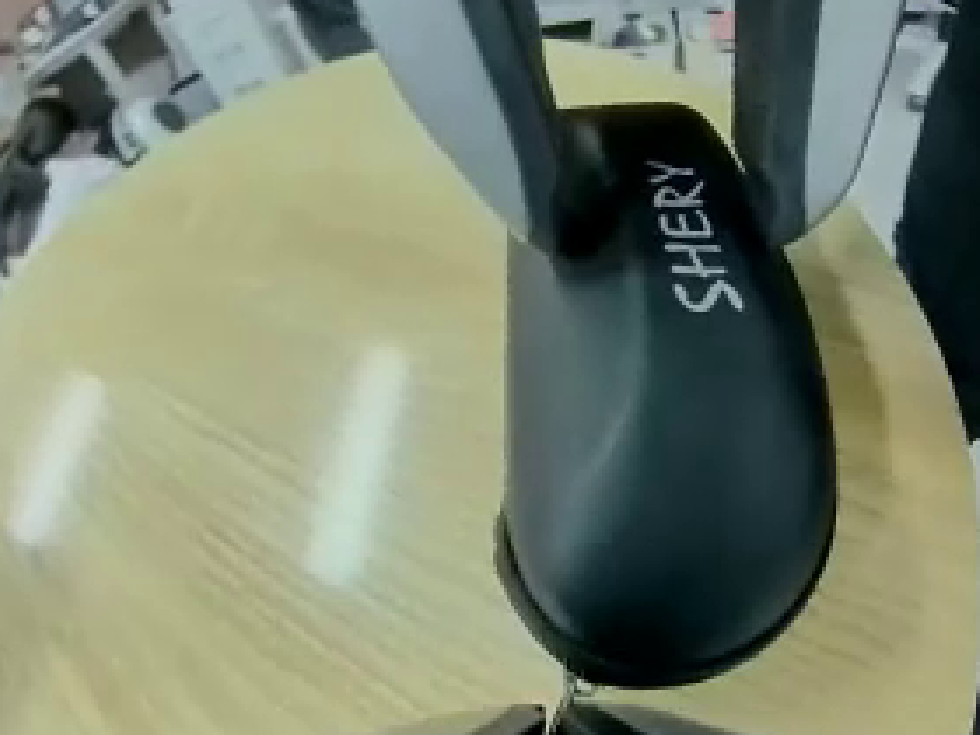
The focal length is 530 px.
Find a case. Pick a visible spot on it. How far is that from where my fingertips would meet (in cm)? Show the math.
Where the fingertips would meet: pixel (592, 680), depth ≈ 11.0 cm
Case: pixel (670, 428), depth ≈ 10.8 cm
Ahead = object depth - fingertip depth = 10.8 - 11.0 = -0.2 cm
Right of the fingertips ≈ 1.6 cm
Down from the fingertips ≈ -5.5 cm
Distance = √(ahead² + right² + down²) = √((-0.2)² + 1.6² + (-5.5)²) = 5.7 cm
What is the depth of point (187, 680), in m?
0.145
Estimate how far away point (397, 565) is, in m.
0.153
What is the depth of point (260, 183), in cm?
27.0
